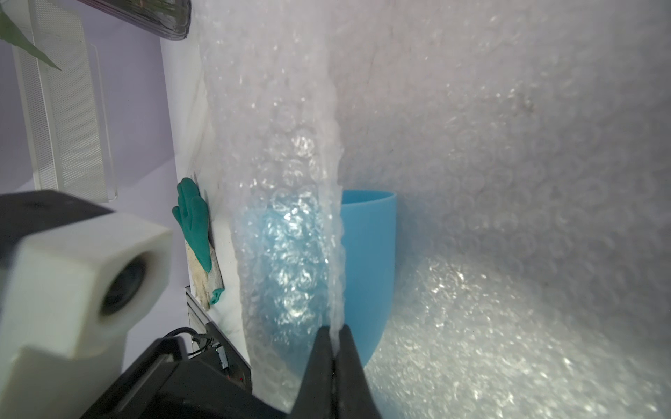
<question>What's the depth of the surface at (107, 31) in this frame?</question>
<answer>53.1 cm</answer>
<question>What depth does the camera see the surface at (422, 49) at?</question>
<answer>12.6 cm</answer>
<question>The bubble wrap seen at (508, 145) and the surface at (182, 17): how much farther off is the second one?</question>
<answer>28.2 cm</answer>
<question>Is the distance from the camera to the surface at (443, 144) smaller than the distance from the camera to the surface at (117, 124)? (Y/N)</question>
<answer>Y</answer>
